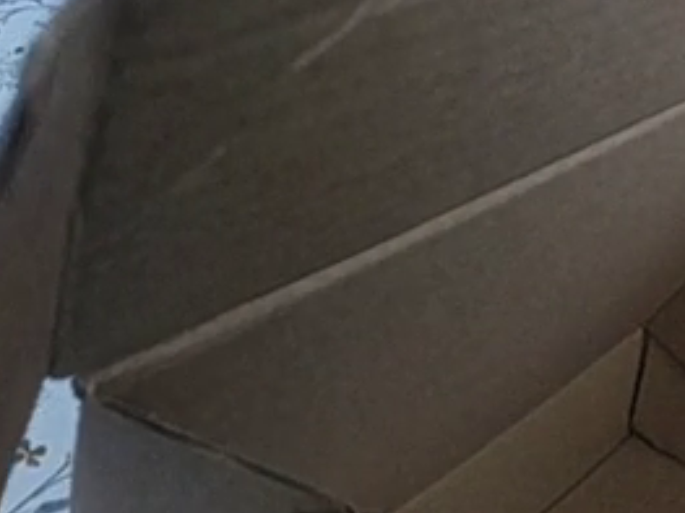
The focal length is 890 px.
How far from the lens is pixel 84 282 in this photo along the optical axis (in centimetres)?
9.0

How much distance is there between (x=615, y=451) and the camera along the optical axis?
36.0 centimetres

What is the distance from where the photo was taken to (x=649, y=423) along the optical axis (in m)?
0.353

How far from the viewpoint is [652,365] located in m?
0.332

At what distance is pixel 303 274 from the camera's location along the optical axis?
0.375 ft

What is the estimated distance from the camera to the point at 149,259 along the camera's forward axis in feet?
0.304

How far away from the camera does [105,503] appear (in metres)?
0.119

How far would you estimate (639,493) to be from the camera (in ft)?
1.140

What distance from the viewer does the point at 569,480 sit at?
1.125 feet
